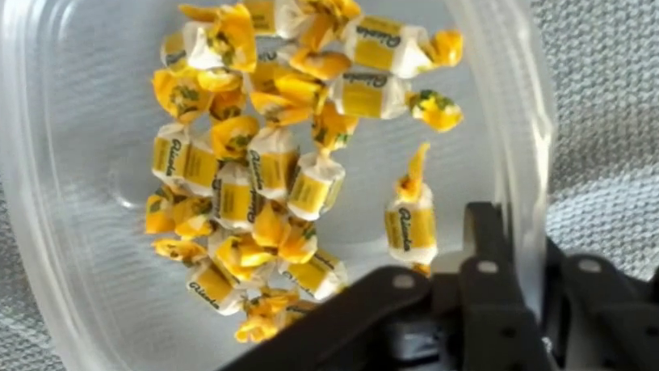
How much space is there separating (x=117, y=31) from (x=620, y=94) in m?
0.211

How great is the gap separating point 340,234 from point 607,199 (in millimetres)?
121

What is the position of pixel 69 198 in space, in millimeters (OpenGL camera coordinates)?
(-117, -6, -286)

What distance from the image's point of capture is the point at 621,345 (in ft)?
0.300

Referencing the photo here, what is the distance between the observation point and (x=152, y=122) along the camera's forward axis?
0.894 ft

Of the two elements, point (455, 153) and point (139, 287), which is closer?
point (455, 153)

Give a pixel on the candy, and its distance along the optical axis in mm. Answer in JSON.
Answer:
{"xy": [270, 165], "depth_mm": 195}

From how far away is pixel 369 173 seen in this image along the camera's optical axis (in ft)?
0.844

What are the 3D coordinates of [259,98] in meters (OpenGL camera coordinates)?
(-0.022, 0.028, -0.196)

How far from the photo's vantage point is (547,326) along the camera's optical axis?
12.9 centimetres

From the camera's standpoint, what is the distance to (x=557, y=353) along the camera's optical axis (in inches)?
4.99

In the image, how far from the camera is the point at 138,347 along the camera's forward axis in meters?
0.311

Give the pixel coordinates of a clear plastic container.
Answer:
[24,165]

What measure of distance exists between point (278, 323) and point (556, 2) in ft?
0.535

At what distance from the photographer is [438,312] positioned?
119 millimetres

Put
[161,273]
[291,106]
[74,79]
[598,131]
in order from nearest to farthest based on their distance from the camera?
[291,106] < [598,131] < [74,79] < [161,273]

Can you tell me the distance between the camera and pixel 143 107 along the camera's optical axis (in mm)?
270

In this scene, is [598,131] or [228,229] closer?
[228,229]

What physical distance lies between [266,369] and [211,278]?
126 mm
